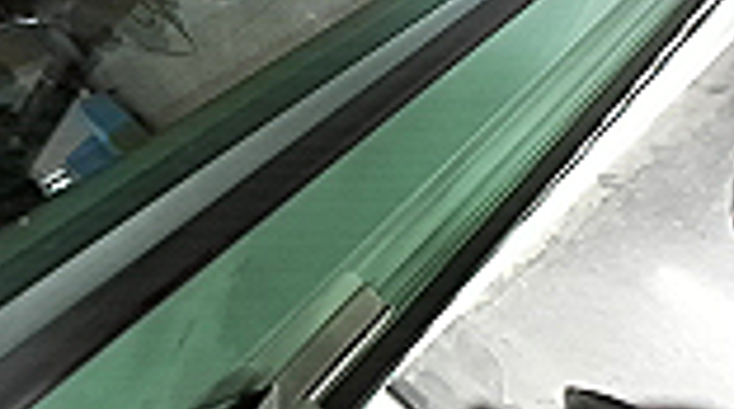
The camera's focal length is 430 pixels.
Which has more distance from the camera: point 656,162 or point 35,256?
point 656,162
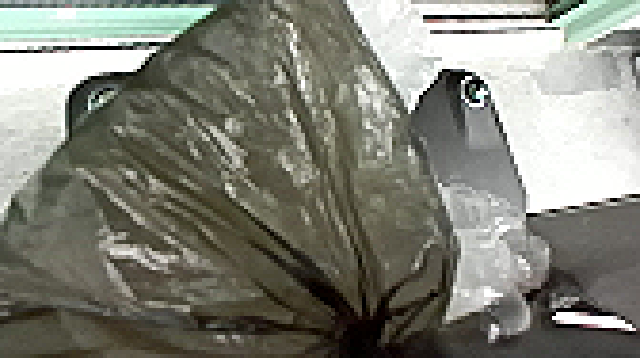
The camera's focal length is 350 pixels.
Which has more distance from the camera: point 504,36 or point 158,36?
point 504,36
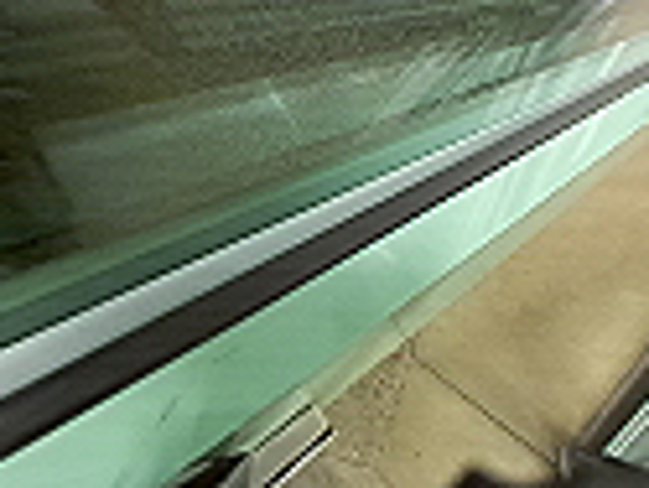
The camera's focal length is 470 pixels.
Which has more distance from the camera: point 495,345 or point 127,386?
point 495,345
